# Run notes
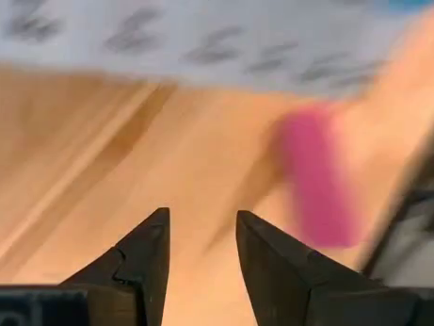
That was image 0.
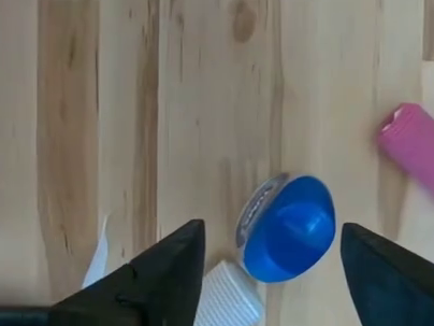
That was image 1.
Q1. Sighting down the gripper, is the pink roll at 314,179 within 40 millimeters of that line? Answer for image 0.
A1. nope

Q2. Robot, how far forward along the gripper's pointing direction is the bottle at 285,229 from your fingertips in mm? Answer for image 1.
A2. 76

